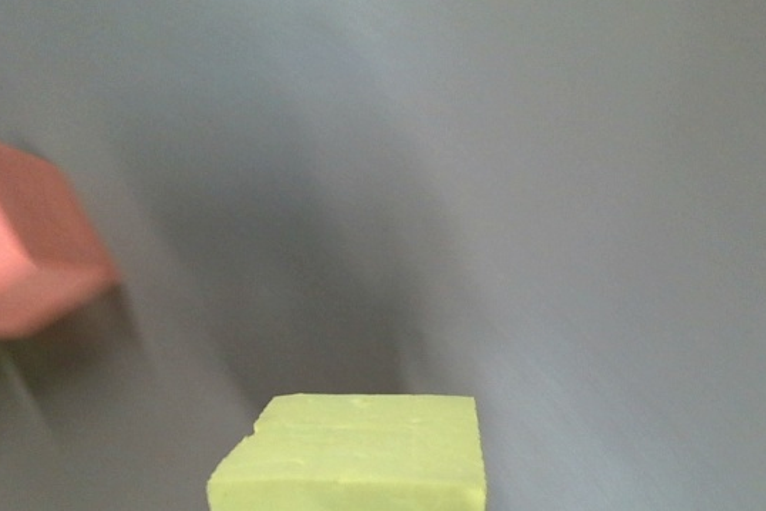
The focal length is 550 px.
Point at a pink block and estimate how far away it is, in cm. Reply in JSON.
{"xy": [22, 254], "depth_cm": 19.4}
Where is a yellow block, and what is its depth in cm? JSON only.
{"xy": [348, 506], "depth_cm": 11.7}
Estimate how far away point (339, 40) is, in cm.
24.8
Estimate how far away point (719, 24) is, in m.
0.23
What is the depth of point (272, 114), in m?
0.25
